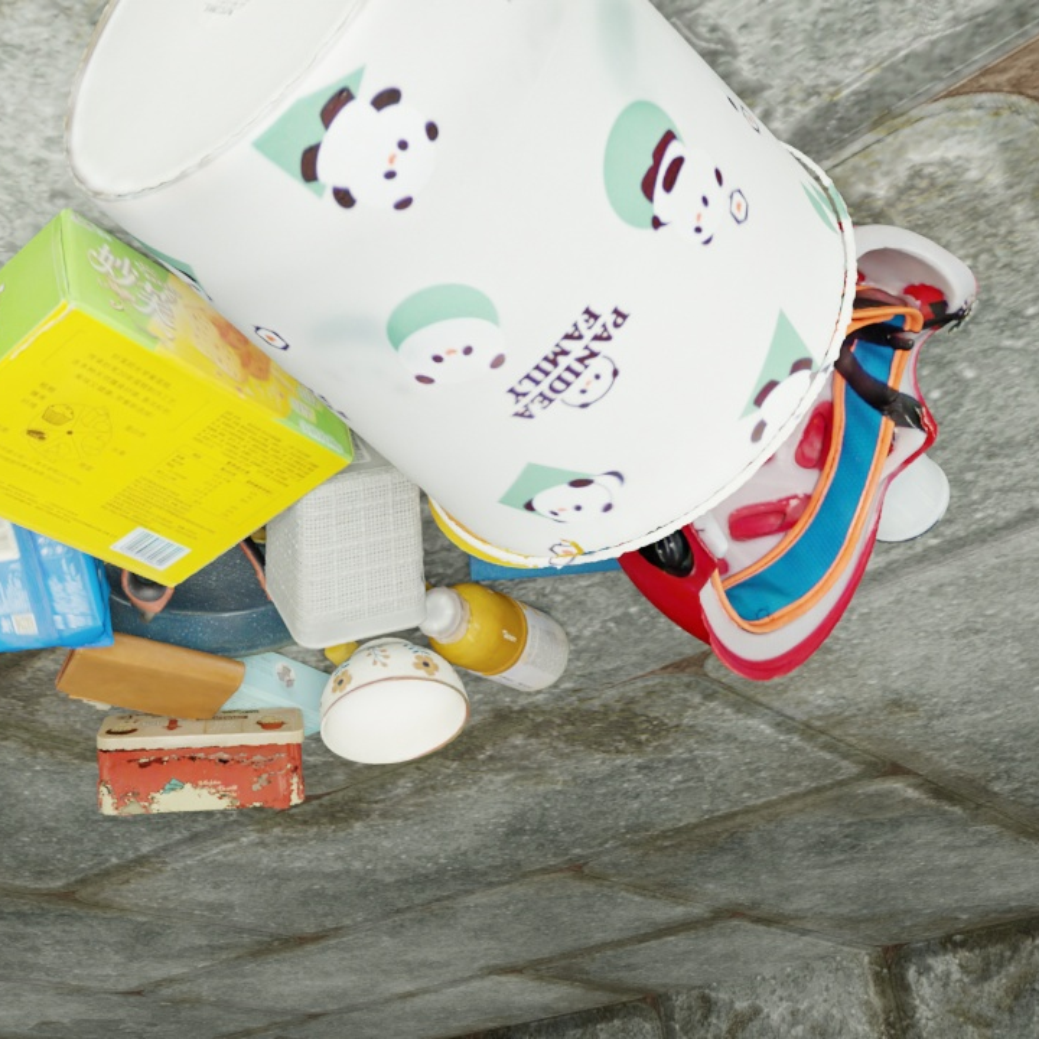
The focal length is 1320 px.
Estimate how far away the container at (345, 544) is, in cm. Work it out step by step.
Endpoints: (354, 437), (354, 640)
Actual size: about 12.9 cm
Size in pixels = 640 - 437 = 203 px
Depth = focal length * actual size / size in pixels = 1320 * 12.9 / 203 = 83.9 cm
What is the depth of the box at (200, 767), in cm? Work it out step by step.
Endpoints: (97, 765), (301, 758)
Actual size: about 16.8 cm
Size in pixels = sqrt((301 - 97)^2 + (765 - 758)^2) = 204 px
Depth = focal length * actual size / size in pixels = 1320 * 16.8 / 204 = 108.7 cm
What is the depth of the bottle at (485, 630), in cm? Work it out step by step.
Endpoints: (425, 608), (567, 663)
Actual size: about 12.0 cm
Size in pixels = sqrt((567 - 425)^2 + (663 - 608)^2) = 152 px
Depth = focal length * actual size / size in pixels = 1320 * 12.0 / 152 = 104.2 cm
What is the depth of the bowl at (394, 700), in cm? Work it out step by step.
Endpoints: (320, 701), (468, 701)
Actual size: about 11.3 cm
Size in pixels = 468 - 320 = 148 px
Depth = focal length * actual size / size in pixels = 1320 * 11.3 / 148 = 100.8 cm
